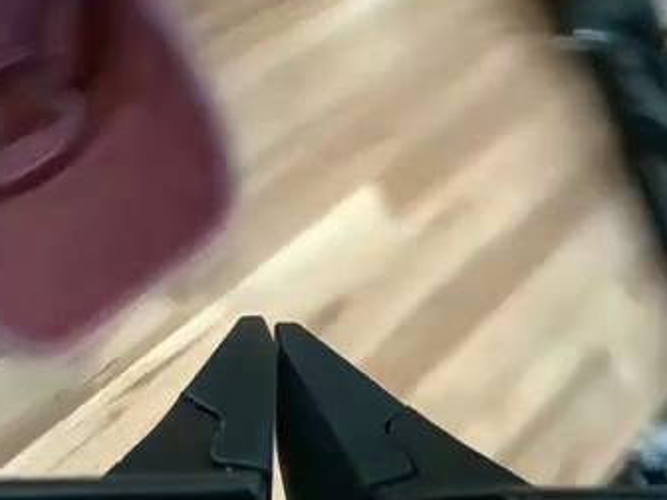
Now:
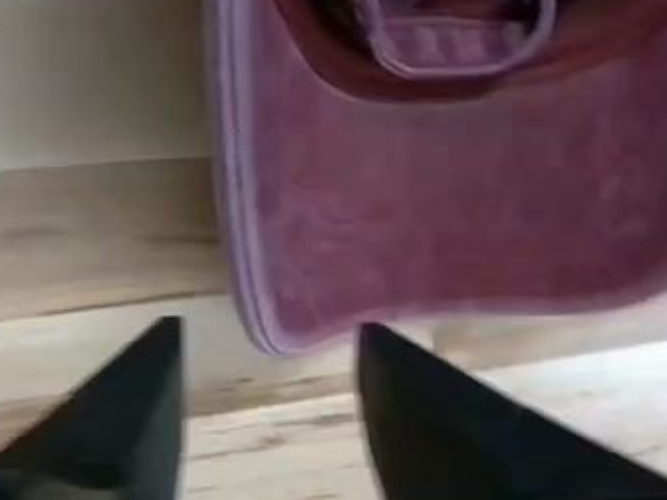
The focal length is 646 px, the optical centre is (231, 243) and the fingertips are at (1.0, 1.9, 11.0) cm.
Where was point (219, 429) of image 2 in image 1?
[72, 427]
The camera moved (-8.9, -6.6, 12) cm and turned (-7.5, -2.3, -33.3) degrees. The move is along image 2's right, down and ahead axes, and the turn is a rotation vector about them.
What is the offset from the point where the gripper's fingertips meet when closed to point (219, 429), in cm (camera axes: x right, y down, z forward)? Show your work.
Match in image 1: (72, 427)
Lens distortion: small
Corrected for the turn = (72, 427) rotated by (7.5, 2.3, 33.3) degrees = (52, 236)
Disparity in y = 236 - 429 = -193 px
Pixels from centre = 236 - 243 = -7 px
Depth = (focal length × move down - pixels from centre × move ahead) / disparity = (646 × (-6.6) - (-7) × 12) / (-193) = (-4263.6 - (-84)) / (-193) = -4179.6 / (-193) = 21.7 cm
Right of the camera = (x - centre x) × depth / focal length = (219 - 231) × 21.7 / 646 = -0.4 cm
Down from the camera = (y - centre y) × depth / focal length = (429 - 243) × 21.7 / 646 = 6.2 cm
From the fingertips = (right, down, depth) - fingertips = (-0.4, 6.2, 21.7) - (1.0, 1.9, 11.0) = (-1.4, 4.3, 10.7) cm
Is that point where the fingertips would close? no
